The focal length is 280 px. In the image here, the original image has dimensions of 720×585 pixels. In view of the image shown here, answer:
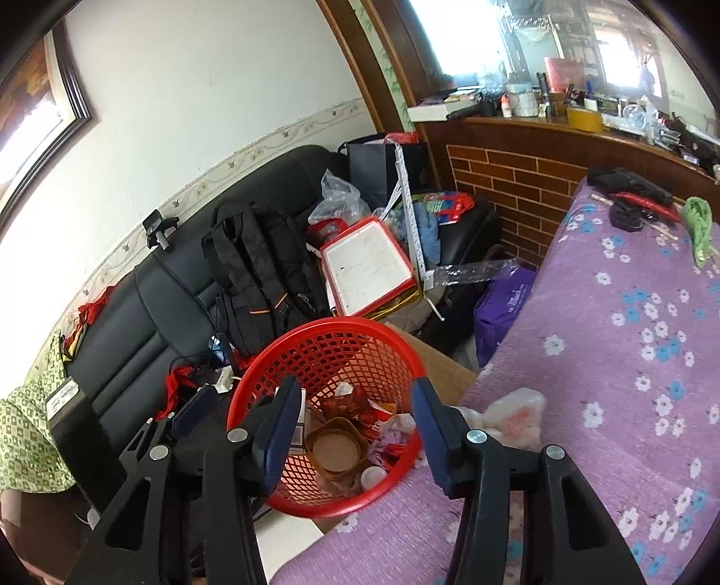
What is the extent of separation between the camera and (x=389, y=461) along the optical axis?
0.841 ft

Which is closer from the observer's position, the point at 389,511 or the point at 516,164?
the point at 389,511

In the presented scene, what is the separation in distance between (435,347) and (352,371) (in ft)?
1.612

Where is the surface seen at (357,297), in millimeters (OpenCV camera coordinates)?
(5, -35, 726)

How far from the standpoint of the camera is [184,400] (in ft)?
2.809

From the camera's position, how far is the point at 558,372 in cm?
20.1

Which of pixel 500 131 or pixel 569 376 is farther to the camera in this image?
pixel 500 131

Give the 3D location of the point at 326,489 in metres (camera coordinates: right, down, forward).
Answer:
(-0.033, 0.208, 0.272)

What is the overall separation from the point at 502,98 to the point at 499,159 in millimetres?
219

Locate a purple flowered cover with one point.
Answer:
(630, 360)

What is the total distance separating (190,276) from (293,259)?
0.441 meters

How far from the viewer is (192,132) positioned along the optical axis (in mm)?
848

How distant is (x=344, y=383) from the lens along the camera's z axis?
1.176 ft

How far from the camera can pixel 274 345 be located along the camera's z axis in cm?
30.3

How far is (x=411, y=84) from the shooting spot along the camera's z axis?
0.790 m

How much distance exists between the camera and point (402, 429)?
0.279 metres

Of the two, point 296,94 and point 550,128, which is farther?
point 296,94

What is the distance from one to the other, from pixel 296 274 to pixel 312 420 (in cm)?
52.4
